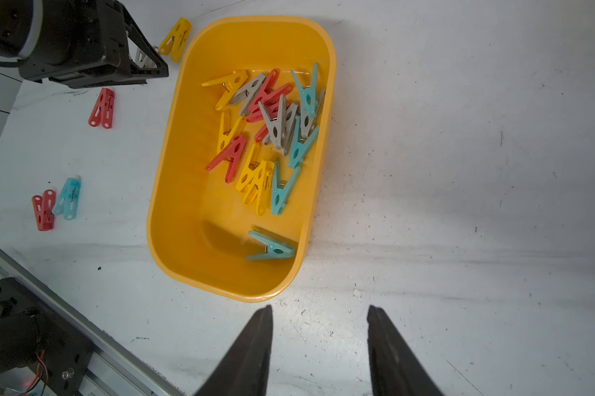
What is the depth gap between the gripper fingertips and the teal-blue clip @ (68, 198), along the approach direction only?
approximately 23.4 cm
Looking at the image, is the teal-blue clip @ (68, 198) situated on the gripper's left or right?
left
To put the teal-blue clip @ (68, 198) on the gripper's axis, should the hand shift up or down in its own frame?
down
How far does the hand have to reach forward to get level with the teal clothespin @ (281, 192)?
approximately 16.7 cm
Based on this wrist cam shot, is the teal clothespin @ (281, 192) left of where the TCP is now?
yes
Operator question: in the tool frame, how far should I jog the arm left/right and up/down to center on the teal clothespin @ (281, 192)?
left by 4.7 cm / down by 3.1 cm
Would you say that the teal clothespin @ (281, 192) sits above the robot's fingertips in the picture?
yes
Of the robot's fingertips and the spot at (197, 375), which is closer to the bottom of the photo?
the spot at (197, 375)
